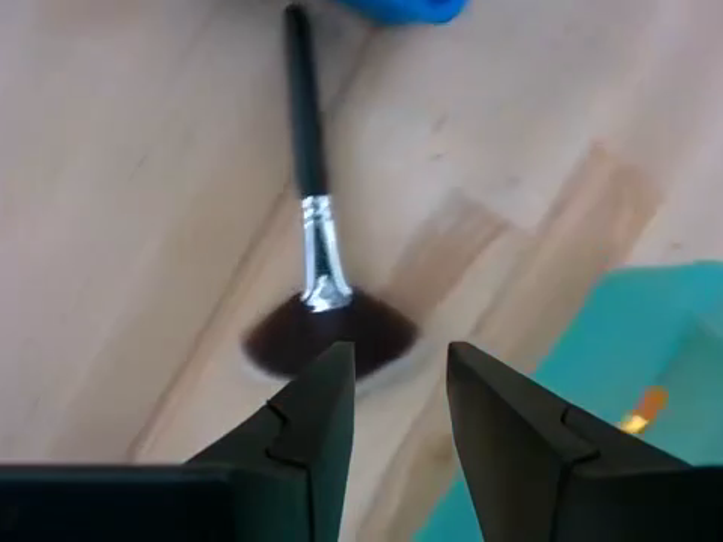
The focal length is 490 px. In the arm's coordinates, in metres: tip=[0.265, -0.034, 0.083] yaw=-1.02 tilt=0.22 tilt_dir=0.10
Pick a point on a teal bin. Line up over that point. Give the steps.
Teal bin: pixel (711, 331)
Where the gripper would land: (361, 284)
Offset right in the image ≈ 0.164 m
Offset up in the image ≈ -0.024 m
Image right, in the arm's axes = (cos(yaw), sin(yaw)) = (cos(-1.02), sin(-1.02)) = (0.523, -0.852)
Image up, in the arm's axes = (-sin(yaw), cos(yaw)) = (0.852, 0.523)
Move = offset right · image right + offset up · image up = 0.164 · (0.523, -0.852) + (-0.024) · (0.852, 0.523) = (0.065, -0.152) m
Goal = tip + move = (0.265, -0.034) + (0.065, -0.152) = (0.330, -0.186) m
Distance to move = √(0.065² + (-0.152)²) = 0.165 m
Lined up before the move (within 0.02 m)? 0.165 ≥ 0.02, so no
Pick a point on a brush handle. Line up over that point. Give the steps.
Brush handle: pixel (300, 62)
Where the gripper would land: (361, 284)
Offset right in the image ≈ -0.024 m
Offset up in the image ≈ 0.089 m
Image right, in the arm's axes = (cos(yaw), sin(yaw)) = (cos(-1.02), sin(-1.02)) = (0.523, -0.852)
Image up, in the arm's axes = (-sin(yaw), cos(yaw)) = (0.852, 0.523)
Move = offset right · image right + offset up · image up = -0.024 · (0.523, -0.852) + 0.089 · (0.852, 0.523) = (0.063, 0.067) m
Goal = tip + move = (0.265, -0.034) + (0.063, 0.067) = (0.328, 0.033) m
Distance to move = √(0.063² + 0.067²) = 0.092 m
Lined up before the move (within 0.02 m)? 0.092 ≥ 0.02, so no
